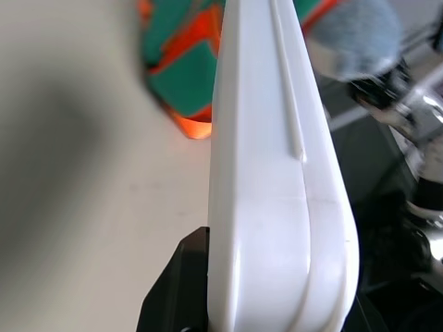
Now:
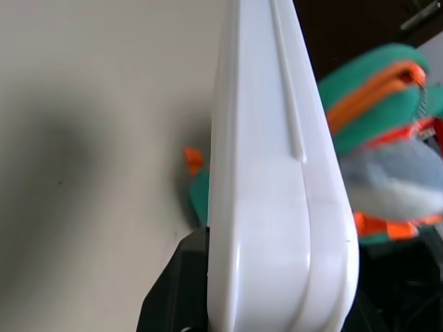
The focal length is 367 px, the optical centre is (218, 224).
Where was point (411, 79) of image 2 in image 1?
moved
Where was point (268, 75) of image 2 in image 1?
moved
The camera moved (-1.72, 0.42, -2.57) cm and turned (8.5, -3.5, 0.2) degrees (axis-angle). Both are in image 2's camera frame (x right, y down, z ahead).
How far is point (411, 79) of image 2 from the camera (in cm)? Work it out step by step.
In image 1: it moved, so can't triangulate
Estimated depth ≈ 26.9 cm
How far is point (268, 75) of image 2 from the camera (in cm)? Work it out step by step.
In image 1: it moved, so can't triangulate
Estimated depth ≈ 11.0 cm
